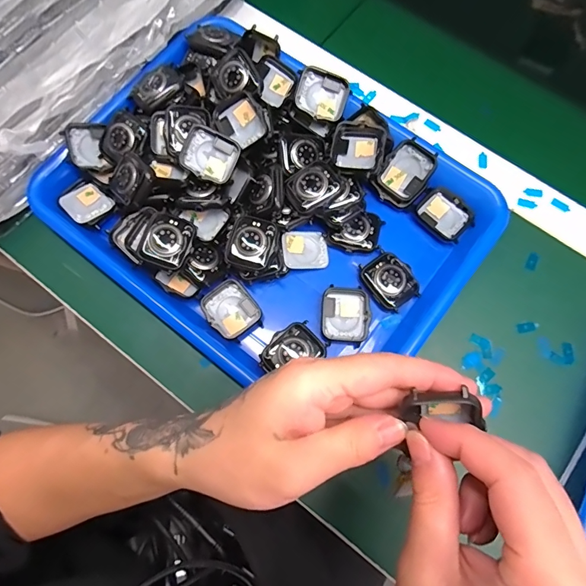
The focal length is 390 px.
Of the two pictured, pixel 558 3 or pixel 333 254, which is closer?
pixel 333 254

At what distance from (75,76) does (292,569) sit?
46.8 centimetres

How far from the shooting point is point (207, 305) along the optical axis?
1.043ft

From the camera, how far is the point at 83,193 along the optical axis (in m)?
0.336

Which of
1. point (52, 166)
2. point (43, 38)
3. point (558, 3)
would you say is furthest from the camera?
point (558, 3)

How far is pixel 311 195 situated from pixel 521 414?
9.29 inches

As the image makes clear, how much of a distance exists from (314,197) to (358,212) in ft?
0.143

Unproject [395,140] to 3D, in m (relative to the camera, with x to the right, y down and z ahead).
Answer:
(0.086, -0.128, 0.334)

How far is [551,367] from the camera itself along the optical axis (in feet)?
1.038

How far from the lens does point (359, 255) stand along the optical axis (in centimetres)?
32.9

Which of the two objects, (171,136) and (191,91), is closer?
(171,136)

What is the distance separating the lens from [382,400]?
204 mm

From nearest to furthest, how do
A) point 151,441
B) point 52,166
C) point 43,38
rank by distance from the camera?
point 151,441, point 43,38, point 52,166

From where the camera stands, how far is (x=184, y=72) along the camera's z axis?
346 millimetres

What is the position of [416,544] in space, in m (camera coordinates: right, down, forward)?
(0.053, 0.109, 0.169)

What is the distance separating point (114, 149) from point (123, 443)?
0.788 ft

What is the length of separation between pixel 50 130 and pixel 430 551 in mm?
385

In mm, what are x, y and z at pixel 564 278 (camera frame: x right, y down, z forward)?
(228, -12, 333)

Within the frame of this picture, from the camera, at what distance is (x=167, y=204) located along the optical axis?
32.0cm

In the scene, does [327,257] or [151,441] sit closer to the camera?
[151,441]

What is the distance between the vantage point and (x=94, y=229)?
32.9 centimetres

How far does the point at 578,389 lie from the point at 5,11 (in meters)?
0.503

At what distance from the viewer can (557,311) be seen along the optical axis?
1.075 feet
